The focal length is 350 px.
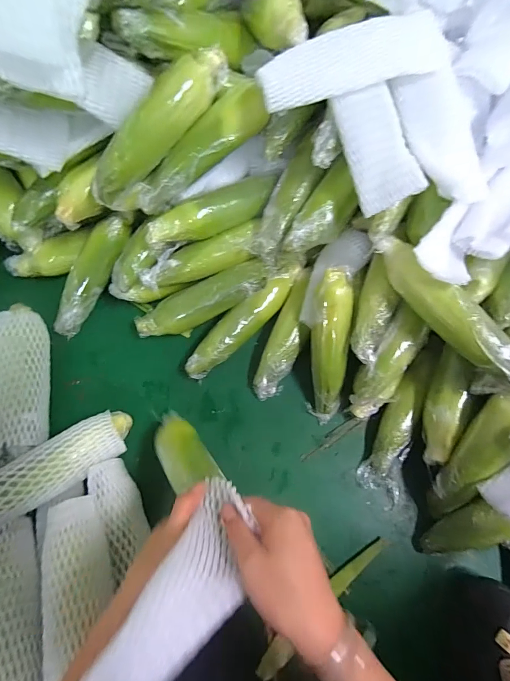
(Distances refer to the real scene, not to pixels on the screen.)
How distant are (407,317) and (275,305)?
19.3 centimetres

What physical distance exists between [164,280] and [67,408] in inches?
9.75

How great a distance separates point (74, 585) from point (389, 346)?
459 millimetres

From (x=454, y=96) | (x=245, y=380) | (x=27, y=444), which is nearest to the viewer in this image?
(x=454, y=96)

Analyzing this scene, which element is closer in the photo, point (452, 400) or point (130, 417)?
point (452, 400)

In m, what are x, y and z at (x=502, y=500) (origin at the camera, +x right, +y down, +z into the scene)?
(0.285, 0.184, 0.407)

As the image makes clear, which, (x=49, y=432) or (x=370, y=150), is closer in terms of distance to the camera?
(x=370, y=150)

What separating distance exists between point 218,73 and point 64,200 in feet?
0.853

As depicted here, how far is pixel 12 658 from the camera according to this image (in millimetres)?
357

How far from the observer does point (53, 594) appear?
1.212ft

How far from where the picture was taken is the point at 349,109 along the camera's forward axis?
41.5 centimetres

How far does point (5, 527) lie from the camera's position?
16.89 inches

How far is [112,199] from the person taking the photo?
457mm

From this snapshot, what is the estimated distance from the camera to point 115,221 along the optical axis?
52.7cm

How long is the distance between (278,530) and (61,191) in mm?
493

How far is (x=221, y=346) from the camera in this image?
533 mm

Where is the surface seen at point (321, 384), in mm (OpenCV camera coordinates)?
(98, 65, 519)

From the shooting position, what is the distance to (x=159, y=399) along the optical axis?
55.3 cm

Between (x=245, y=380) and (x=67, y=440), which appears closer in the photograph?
(x=67, y=440)

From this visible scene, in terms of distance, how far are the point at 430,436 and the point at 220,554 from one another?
32.5 cm

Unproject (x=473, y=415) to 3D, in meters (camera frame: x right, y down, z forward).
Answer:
(0.280, 0.096, 0.452)

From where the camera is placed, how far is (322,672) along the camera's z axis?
24.4cm

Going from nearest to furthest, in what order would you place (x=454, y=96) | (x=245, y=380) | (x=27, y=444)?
(x=454, y=96), (x=27, y=444), (x=245, y=380)
